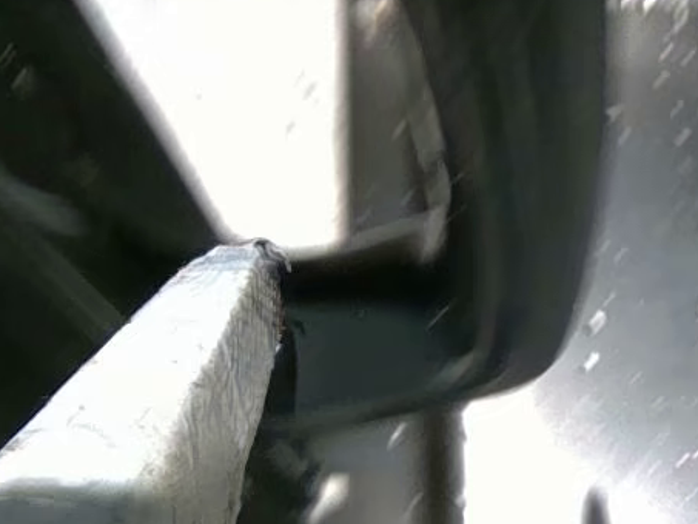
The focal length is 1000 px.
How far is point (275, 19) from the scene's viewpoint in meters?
0.297

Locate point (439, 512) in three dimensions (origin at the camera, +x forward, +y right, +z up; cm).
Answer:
(43.1, 4.0, -10.8)

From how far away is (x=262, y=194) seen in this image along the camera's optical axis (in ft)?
0.890

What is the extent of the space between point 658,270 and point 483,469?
5.38 inches

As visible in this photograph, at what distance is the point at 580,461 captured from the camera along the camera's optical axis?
0.454 meters

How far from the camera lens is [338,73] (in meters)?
0.282

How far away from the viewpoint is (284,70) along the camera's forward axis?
0.935 ft

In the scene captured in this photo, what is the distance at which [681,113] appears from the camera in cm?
52.9

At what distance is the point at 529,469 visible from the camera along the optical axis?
0.455 m

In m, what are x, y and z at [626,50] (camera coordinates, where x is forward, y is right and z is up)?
(0.544, 0.153, 0.118)

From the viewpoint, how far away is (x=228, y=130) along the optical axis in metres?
0.284

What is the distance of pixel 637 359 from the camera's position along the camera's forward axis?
0.473 m

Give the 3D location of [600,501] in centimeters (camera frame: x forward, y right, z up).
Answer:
(44.6, 11.5, -11.1)
